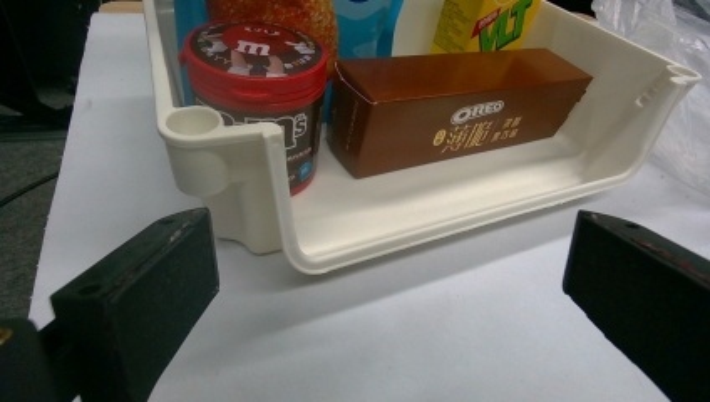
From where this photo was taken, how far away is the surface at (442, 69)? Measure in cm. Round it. Approx. 23 centimetres.
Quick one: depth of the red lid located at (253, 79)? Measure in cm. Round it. Approx. 15 centimetres.
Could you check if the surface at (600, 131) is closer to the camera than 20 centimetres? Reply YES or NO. NO.
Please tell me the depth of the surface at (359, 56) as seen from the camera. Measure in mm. Approx. 239 millimetres.
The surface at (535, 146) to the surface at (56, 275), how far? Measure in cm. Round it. Approx. 31 centimetres.
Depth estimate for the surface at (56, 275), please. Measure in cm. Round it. Approx. 15 centimetres.
